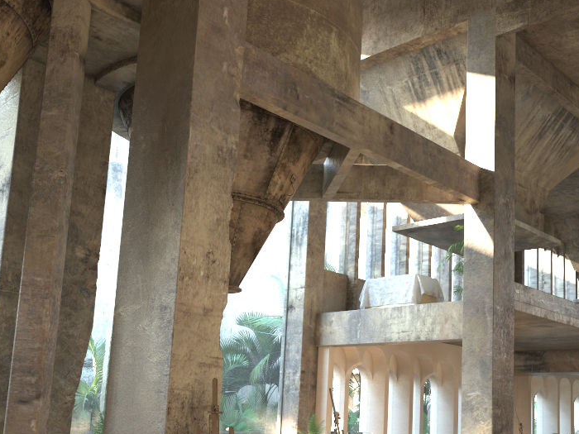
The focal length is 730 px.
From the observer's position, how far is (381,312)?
14368 mm

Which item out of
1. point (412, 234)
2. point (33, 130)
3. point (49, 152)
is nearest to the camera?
point (49, 152)

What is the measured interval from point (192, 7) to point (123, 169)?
4318 cm

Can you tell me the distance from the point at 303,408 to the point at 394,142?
648cm

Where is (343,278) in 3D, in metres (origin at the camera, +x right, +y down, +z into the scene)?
(1.24, 1.40, 16.63)

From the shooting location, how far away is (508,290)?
1256 cm

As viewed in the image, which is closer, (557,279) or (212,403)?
(212,403)

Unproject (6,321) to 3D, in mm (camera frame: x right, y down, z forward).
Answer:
(-3586, 1344, 9390)

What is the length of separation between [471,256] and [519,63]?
14.0 ft

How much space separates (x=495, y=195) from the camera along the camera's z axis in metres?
12.7

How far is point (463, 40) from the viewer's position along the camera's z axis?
14.6 metres

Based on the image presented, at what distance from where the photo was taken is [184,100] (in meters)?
7.57

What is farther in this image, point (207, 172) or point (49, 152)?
point (49, 152)

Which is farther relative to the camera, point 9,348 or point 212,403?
point 9,348

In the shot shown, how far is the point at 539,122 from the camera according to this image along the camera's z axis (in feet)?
55.1

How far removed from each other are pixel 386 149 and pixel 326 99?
1391 mm

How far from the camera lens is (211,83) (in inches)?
303

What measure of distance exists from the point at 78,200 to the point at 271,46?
3382 mm

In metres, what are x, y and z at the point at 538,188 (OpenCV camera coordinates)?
(6.25, -0.73, 18.06)

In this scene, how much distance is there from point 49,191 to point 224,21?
101 inches

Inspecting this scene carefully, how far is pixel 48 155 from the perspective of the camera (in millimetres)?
7991

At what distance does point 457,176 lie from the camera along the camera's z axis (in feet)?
40.8

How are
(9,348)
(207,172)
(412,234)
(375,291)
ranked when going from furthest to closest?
(412,234) → (375,291) → (9,348) → (207,172)
